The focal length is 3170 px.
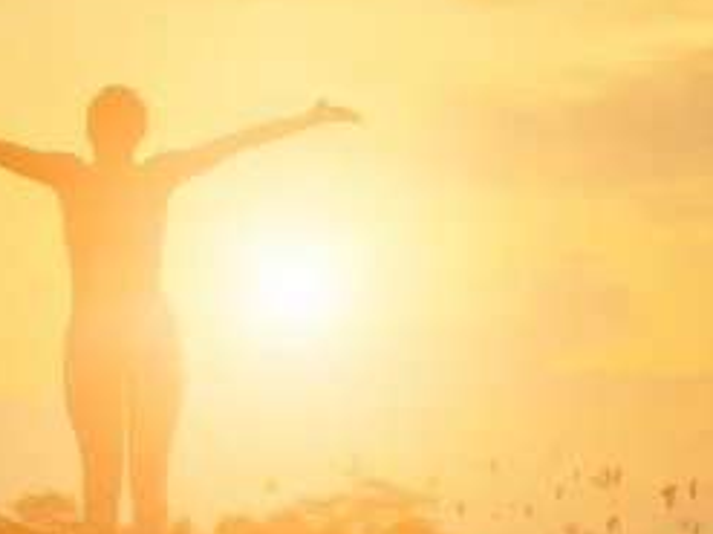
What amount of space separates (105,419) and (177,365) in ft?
1.75

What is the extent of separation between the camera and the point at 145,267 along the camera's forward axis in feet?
59.4

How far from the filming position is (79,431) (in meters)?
18.0

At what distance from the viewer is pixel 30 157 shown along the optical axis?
18239mm

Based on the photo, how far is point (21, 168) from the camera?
18283 mm

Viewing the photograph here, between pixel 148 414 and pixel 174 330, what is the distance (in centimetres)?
53

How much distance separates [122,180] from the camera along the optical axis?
710 inches

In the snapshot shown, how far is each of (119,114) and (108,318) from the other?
45.9 inches

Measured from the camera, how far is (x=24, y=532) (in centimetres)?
2833

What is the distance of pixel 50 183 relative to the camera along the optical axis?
18.2 meters

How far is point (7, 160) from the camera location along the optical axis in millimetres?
18324

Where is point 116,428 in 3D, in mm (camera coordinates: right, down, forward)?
(-1362, 920, 18027)

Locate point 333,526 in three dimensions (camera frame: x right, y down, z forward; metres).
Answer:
(-0.21, 2.37, 29.02)

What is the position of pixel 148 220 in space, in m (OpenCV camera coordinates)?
(-1.18, -0.26, 18.08)

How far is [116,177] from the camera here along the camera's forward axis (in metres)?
18.0
